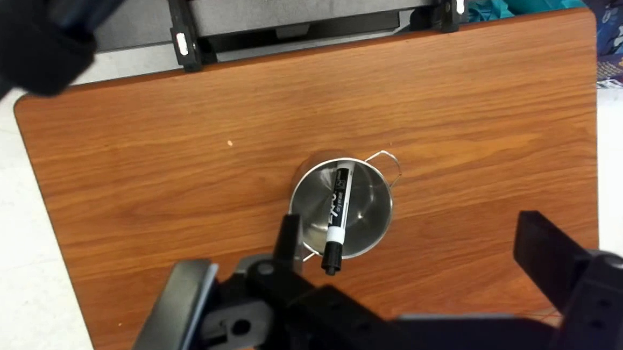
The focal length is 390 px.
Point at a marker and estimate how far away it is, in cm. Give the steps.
Position in the image: (331, 265)
Endpoints: (329, 274), (345, 161)
Apparent size = √((345 - 329)² + (274 - 161)²) = 114 px
Actual size ≈ 11.5 cm
Distance from the camera = focal length · actual size / apparent size = 390 · 11.5 / 114 = 39.3 cm
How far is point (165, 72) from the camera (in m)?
0.393
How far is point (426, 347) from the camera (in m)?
0.076
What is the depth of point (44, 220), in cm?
108.1
